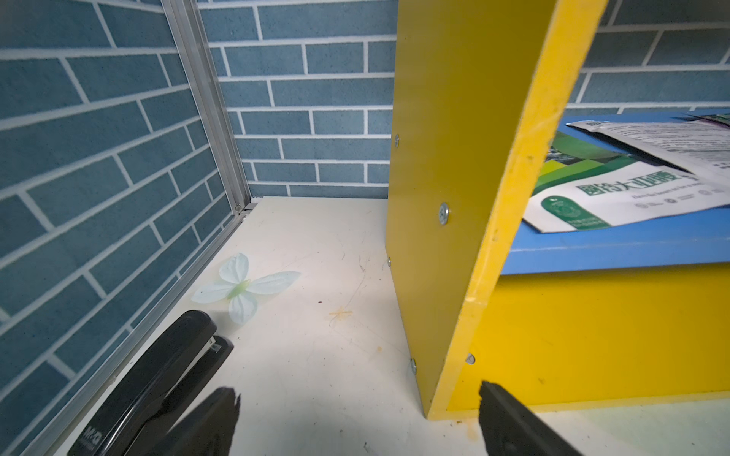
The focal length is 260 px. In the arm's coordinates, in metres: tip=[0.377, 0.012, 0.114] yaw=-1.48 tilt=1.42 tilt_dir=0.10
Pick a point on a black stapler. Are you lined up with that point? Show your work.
Black stapler: at (158, 379)
Spot straight below the gripper: below the image
Error right in the image ≈ -0.138 m
Error up in the image ≈ 0.044 m
Image right, in the arm's axes = (cos(yaw), sin(yaw)) = (cos(-1.48), sin(-1.48)) = (0.091, -0.996)
Image up, in the arm's axes = (-sin(yaw), cos(yaw)) = (0.996, 0.091)
Move = error right × image right + error up × image up = -0.138 × (0.091, -0.996) + 0.044 × (0.996, 0.091) = (0.031, 0.141) m
Goal = tip + move = (0.377, 0.012) + (0.031, 0.141) = (0.408, 0.153) m
Distance to move = √(0.031² + 0.141²) = 0.144 m
Lined up (within 0.02 m)? 0.144 ≥ 0.02, so no
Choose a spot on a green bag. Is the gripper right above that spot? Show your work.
Green bag: at (616, 193)
Spot straight below the gripper: below the image
Error right in the image ≈ 0.124 m
Error up in the image ≈ 0.064 m
Image right, in the arm's axes = (cos(yaw), sin(yaw)) = (cos(-1.48), sin(-1.48)) = (0.091, -0.996)
Image up, in the arm's axes = (-sin(yaw), cos(yaw)) = (0.996, 0.091)
Move = error right × image right + error up × image up = 0.124 × (0.091, -0.996) + 0.064 × (0.996, 0.091) = (0.075, -0.118) m
Goal = tip + move = (0.377, 0.012) + (0.075, -0.118) = (0.452, -0.106) m
Distance to move = √(0.075² + (-0.118)²) = 0.140 m
Lined up (within 0.02 m)? 0.140 ≥ 0.02, so no
